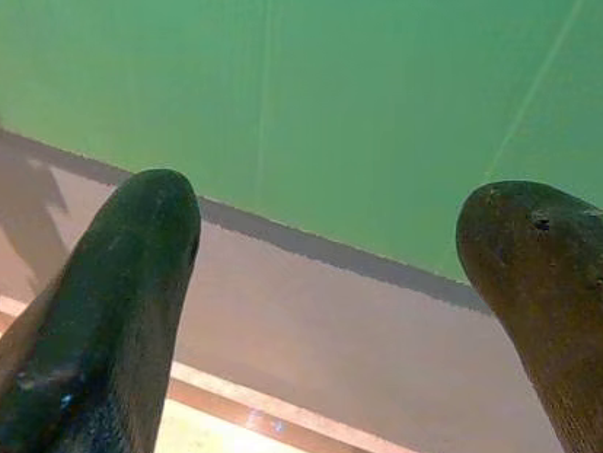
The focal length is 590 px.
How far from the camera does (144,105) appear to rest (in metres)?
0.324

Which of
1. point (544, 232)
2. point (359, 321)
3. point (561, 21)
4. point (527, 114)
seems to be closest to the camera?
point (544, 232)

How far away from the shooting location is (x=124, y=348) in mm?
63

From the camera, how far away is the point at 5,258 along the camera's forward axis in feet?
2.139

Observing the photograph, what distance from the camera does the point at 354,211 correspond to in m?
0.331

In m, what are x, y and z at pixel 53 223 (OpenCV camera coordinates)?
(-0.219, -0.003, 0.519)

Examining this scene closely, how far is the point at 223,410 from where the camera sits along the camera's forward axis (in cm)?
77.3

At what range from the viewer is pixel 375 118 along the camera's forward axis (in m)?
0.273

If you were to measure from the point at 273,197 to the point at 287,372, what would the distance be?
1.047 feet

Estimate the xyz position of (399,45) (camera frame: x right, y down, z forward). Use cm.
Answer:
(4.1, -7.4, 23.9)

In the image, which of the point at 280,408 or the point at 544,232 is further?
the point at 280,408

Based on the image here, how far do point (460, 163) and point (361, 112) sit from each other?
0.171 ft

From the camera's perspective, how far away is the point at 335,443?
2.397ft

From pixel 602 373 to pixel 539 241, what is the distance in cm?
1.9

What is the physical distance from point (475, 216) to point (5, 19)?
12.12 inches

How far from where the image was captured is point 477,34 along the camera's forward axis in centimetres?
22.3

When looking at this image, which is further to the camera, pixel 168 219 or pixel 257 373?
pixel 257 373

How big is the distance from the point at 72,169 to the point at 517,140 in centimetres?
30.8

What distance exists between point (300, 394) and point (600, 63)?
1.722 ft

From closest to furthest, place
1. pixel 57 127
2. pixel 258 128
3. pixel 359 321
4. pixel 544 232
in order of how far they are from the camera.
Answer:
pixel 544 232 < pixel 258 128 < pixel 57 127 < pixel 359 321

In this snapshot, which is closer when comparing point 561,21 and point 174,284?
point 174,284

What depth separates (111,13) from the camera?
11.03 inches

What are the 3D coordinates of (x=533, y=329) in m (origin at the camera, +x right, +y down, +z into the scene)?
(0.031, 0.014, 0.082)
